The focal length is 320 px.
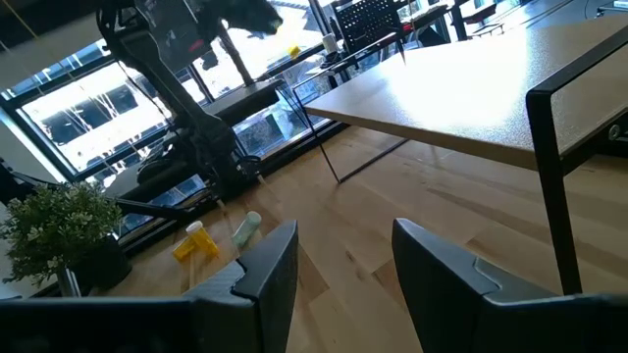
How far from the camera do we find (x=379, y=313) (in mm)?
300

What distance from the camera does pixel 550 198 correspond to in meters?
0.155

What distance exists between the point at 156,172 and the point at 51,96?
273.3 cm

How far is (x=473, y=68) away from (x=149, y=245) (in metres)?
0.713

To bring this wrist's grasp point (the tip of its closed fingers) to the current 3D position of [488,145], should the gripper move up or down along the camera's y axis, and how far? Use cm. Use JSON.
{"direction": "up", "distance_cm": 3.6}

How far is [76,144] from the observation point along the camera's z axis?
3050 mm

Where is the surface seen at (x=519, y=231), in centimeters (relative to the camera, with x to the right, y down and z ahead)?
(19.5, 5.4, 31.0)

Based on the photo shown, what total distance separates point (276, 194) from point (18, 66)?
11.103 feet

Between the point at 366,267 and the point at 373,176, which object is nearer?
the point at 366,267

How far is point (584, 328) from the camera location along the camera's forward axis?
0.130 feet

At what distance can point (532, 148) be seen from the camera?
0.157 metres

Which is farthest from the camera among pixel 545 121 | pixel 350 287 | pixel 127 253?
pixel 127 253

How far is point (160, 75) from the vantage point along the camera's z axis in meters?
0.653

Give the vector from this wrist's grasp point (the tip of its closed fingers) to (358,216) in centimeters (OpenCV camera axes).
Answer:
(4.3, 3.7, 34.2)

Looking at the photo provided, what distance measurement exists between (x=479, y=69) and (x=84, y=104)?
11.939 ft

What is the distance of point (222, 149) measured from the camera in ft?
2.349

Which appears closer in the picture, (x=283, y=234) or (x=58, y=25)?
(x=283, y=234)

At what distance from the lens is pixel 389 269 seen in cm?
34.1

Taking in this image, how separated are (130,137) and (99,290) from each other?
3.064 metres

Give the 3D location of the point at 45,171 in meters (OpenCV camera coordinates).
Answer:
(-2.567, -0.056, 2.932)

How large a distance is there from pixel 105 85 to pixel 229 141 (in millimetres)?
3032

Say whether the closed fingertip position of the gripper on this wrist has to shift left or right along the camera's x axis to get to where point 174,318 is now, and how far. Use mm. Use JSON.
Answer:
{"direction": "left", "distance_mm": 26}

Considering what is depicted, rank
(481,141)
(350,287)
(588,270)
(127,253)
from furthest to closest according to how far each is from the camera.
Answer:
(127,253)
(350,287)
(588,270)
(481,141)

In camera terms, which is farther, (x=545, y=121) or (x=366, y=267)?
(x=366, y=267)

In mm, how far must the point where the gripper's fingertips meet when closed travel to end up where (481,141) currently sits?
118

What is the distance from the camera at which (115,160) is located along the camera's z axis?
126.62 inches

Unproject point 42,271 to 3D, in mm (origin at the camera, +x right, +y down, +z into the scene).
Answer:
(-458, 155, 518)
